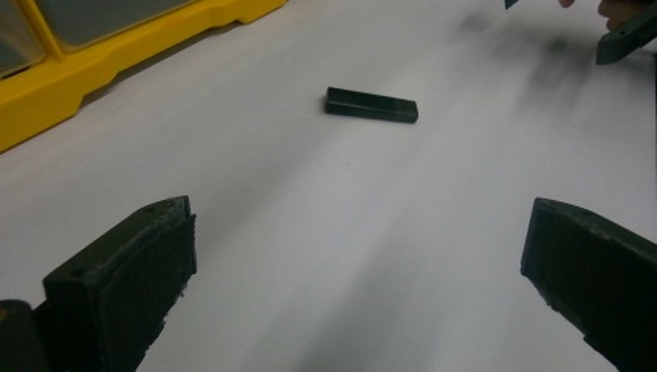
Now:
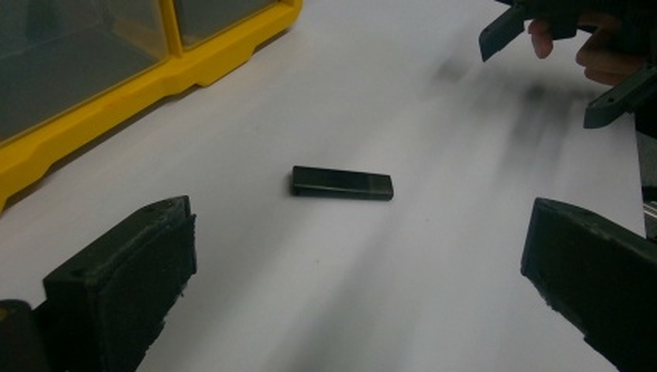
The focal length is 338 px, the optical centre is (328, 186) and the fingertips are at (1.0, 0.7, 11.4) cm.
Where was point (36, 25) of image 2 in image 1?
out of view
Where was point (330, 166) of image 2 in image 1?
[361, 90]
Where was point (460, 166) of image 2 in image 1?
[481, 101]
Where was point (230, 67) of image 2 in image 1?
[267, 9]
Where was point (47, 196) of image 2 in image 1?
[114, 99]
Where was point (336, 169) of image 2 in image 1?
[366, 92]
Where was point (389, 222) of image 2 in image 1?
[413, 144]
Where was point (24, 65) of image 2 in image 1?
out of view
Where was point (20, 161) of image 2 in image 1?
[95, 62]
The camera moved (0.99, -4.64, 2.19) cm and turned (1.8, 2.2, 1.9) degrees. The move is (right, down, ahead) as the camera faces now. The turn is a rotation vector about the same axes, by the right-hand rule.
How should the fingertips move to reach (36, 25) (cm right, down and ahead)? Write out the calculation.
In image 1: out of view, so can't triangulate
Depth by eye ≈ 14.8 cm
Right of the camera = (x - centre x) * depth / focal length = (36 - 328) * 14.8 / 338 = -12.8 cm
Down from the camera = (y - centre y) * depth / focal length = (25 - 186) * 14.8 / 338 = -7.0 cm
Offset = (right, down, depth) - fingertips = (-12.8, -7.0, 14.8) - (1.0, 0.7, 11.4) = (-13.8, -7.7, 3.4) cm
Between the fingers? no
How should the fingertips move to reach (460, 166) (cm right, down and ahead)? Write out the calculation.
In image 1: (481, 101)
Lens distortion: small
With the camera's turn undone = (481, 101) rotated by (-1.8, -2.2, -1.9) degrees = (462, 109)
Disparity in y = 109 - 166 = -57 px
Pixels from centre = 109 - 186 = -77 px
Depth = (focal length * move down - pixels from centre * move ahead) / disparity = (338 * (-4.64) - (-77) * 2.19) / (-57) = (-1568.32 - (-168.63)) / (-57) = -1399.69 / (-57) = 24.6 cm
Right of the camera = (x - centre x) * depth / focal length = (460 - 328) * 24.6 / 338 = 9.6 cm
Down from the camera = (y - centre y) * depth / focal length = (166 - 186) * 24.6 / 338 = -1.5 cm
Offset = (right, down, depth) - fingertips = (9.6, -1.5, 24.6) - (1.0, 0.7, 11.4) = (8.6, -2.2, 13.2) cm
Between the fingers? no
